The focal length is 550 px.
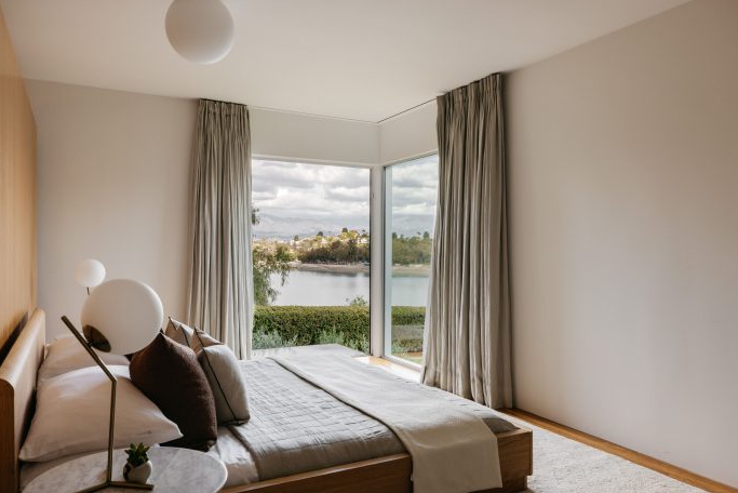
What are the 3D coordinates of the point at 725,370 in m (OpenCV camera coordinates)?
(1.87, 0.65, 2.87)

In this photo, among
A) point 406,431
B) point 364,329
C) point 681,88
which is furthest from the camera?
point 364,329

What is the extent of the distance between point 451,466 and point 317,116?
4.10 m

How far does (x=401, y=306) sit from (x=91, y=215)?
10.2 feet

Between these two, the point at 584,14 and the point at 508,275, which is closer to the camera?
the point at 584,14

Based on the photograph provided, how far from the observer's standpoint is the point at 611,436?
3.47 metres

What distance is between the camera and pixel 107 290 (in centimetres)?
150

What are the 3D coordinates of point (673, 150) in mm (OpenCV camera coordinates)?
(1738, -546, 3120)

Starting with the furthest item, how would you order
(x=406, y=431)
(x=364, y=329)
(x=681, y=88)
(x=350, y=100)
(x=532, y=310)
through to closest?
(x=364, y=329)
(x=350, y=100)
(x=532, y=310)
(x=681, y=88)
(x=406, y=431)

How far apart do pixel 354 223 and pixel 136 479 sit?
4.73 meters

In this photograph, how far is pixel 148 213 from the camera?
15.9 ft

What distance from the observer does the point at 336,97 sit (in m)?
4.97

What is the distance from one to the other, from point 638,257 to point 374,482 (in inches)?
84.2

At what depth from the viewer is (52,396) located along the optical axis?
2006 millimetres

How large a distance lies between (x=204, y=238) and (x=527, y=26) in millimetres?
3194

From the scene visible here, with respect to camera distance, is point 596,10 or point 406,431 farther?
point 596,10

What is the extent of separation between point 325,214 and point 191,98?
1858 mm

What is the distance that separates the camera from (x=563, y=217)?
383cm

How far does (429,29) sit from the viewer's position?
3.39 metres

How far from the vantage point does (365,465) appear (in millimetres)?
2215

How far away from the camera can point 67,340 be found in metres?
2.94

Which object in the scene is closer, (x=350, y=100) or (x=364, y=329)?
(x=350, y=100)

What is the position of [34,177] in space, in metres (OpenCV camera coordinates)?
(-2.50, -0.51, 4.05)
